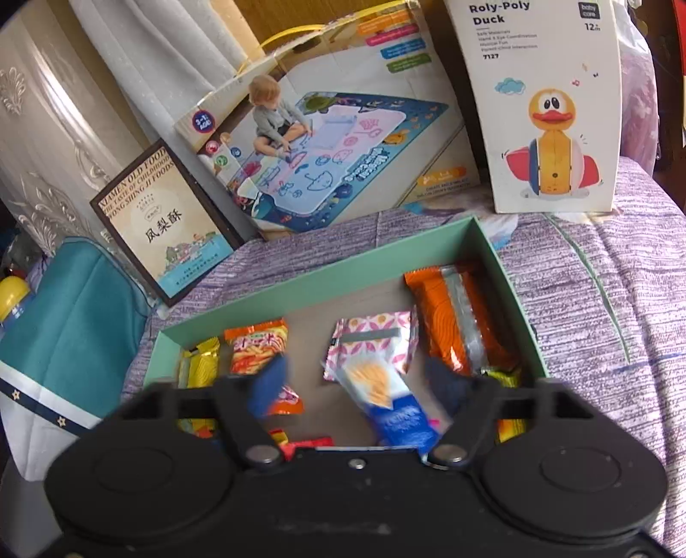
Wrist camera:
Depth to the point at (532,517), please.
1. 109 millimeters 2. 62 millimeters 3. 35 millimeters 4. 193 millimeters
3
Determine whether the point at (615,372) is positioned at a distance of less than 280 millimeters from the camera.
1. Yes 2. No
1
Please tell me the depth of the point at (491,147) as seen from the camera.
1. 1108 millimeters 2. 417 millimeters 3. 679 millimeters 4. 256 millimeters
4
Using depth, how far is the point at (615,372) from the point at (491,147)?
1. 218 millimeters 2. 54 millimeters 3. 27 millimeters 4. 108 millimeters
1
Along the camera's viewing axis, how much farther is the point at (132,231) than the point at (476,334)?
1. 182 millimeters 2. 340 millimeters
1
